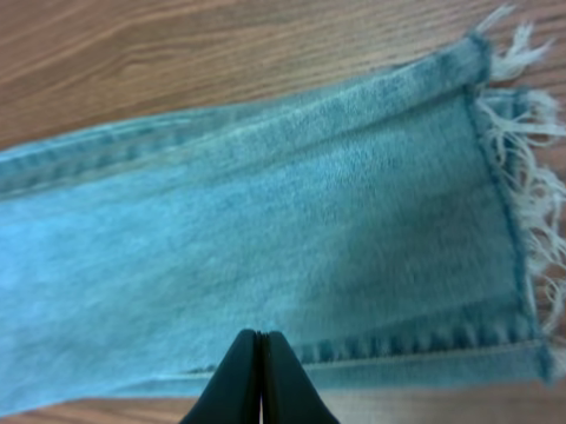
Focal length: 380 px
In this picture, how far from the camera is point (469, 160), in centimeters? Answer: Its depth is about 15.9 cm.
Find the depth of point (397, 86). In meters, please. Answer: 0.164 m, roughly.
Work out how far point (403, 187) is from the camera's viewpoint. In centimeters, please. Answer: It's roughly 16.8 cm from the lens.
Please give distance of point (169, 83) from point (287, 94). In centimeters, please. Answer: The distance is about 6.5 cm.
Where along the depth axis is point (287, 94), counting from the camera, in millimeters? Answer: 179 mm, roughly.
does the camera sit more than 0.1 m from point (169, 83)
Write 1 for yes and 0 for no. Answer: 1
